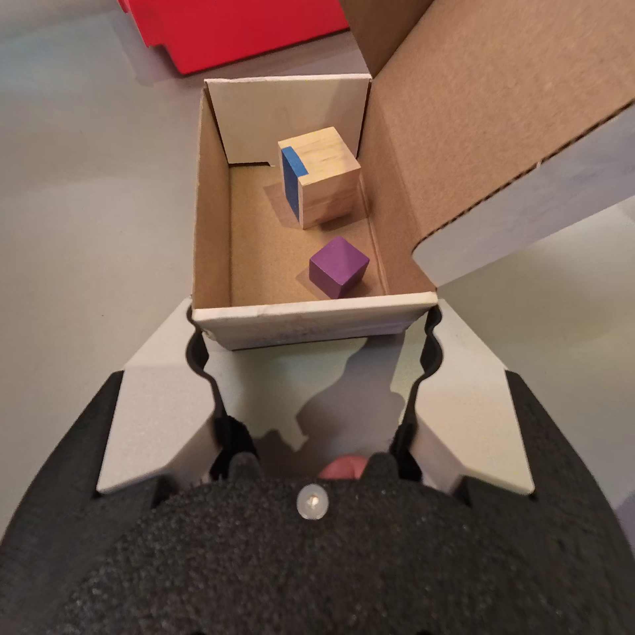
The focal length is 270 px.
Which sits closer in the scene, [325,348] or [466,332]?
[466,332]

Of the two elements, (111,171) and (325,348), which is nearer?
(325,348)

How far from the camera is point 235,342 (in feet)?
0.468

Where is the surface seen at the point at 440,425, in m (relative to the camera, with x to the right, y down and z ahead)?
(0.031, 0.027, 0.067)

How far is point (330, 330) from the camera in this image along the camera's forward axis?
0.461 feet

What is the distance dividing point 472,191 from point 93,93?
327 millimetres

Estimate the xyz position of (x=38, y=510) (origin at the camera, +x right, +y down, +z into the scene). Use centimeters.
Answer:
(-5.4, 3.8, 5.2)

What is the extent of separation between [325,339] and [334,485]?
10.9 cm

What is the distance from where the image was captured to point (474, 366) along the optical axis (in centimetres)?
8.4

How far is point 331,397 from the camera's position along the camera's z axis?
0.151 metres

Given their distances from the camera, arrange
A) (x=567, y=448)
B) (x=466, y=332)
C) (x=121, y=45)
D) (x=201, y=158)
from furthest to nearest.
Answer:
(x=121, y=45) → (x=201, y=158) → (x=466, y=332) → (x=567, y=448)

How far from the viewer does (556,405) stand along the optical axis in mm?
152

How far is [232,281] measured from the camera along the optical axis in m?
0.172

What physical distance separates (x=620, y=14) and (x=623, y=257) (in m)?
0.173

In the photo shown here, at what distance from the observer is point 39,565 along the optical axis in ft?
0.148

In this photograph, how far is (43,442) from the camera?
0.139 m

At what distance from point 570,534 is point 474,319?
138mm

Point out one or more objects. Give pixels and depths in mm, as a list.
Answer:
- purple cube (338, 266): 151 mm
- grey table (86, 172): 205 mm
- open mailer box (211, 223): 148 mm
